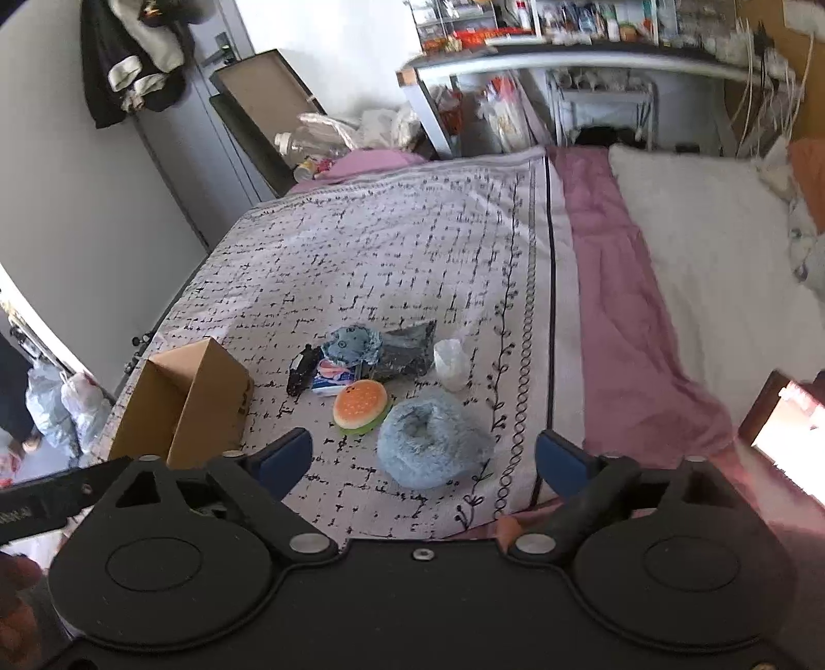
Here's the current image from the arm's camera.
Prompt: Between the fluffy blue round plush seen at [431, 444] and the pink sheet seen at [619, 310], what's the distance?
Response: 25.1 centimeters.

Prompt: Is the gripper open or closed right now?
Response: The gripper is open.

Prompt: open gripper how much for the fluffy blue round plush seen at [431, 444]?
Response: 8.5 centimeters.

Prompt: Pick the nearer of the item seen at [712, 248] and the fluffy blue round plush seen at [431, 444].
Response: The fluffy blue round plush.

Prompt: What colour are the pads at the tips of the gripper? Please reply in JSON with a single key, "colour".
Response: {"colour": "blue"}

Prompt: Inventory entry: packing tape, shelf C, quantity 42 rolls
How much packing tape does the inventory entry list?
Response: The entry lists 42 rolls of packing tape.

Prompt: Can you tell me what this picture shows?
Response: A black gripper reaches over a patterned white sheet holding a few small items and an open box, with a cluttered desk in the background.

